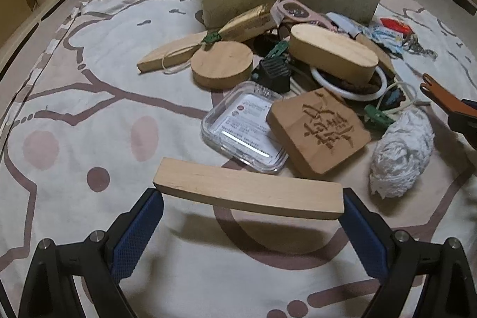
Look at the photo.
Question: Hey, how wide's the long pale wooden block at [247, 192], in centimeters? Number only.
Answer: 1.9

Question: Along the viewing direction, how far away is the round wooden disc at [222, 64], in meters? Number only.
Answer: 0.211

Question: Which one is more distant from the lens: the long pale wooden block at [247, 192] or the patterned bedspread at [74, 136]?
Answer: patterned bedspread

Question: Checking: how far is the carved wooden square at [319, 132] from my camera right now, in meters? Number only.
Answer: 0.152

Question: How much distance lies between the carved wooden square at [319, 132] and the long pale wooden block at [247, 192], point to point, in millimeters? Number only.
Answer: 80

